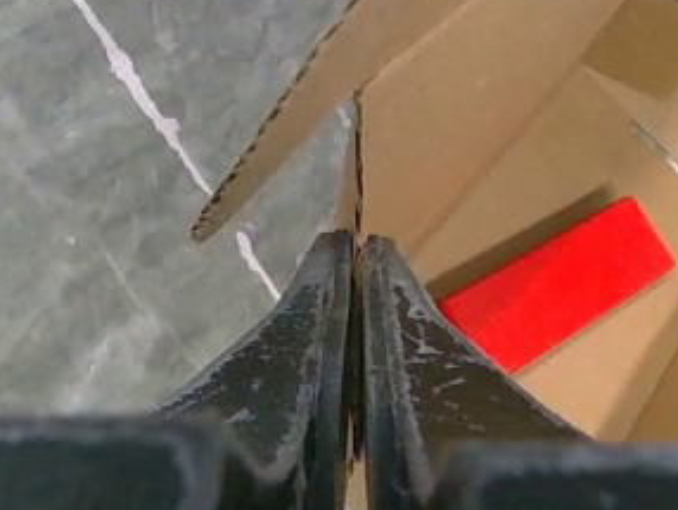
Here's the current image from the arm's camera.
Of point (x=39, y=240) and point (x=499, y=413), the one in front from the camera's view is point (x=499, y=413).
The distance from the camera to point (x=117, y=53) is 29cm.
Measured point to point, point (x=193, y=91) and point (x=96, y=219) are 5cm apart.
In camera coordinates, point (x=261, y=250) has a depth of 28cm.
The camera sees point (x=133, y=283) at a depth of 27cm.
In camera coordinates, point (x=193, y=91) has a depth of 29cm.
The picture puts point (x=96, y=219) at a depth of 27cm.
